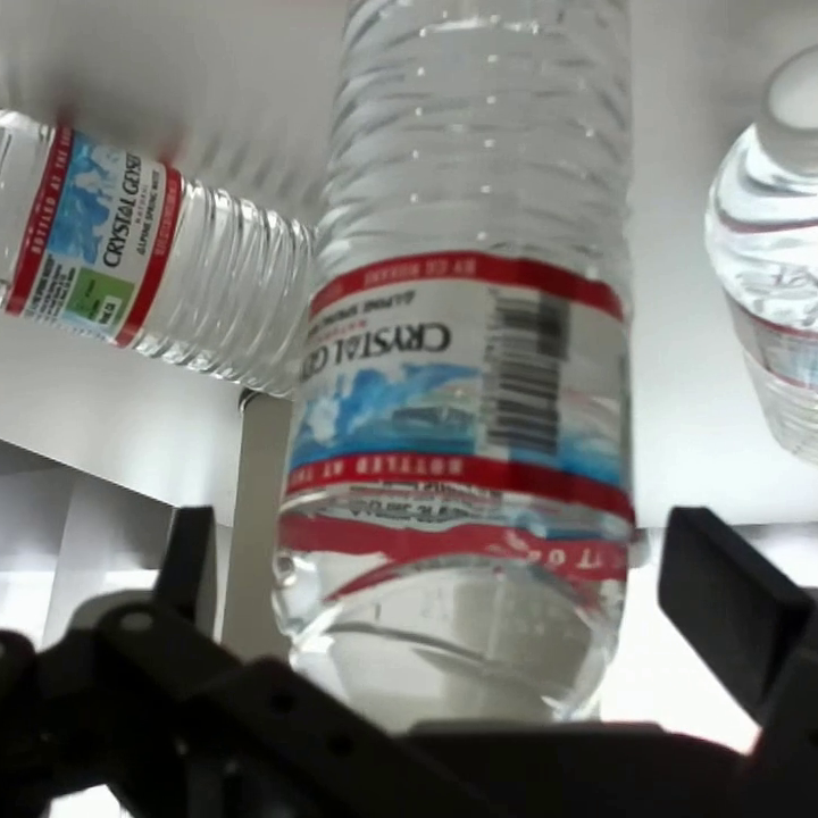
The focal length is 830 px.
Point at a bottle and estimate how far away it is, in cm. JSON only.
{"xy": [460, 398], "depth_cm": 13.3}
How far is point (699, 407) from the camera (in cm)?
47.5
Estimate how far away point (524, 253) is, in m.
0.14
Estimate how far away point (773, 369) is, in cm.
25.5
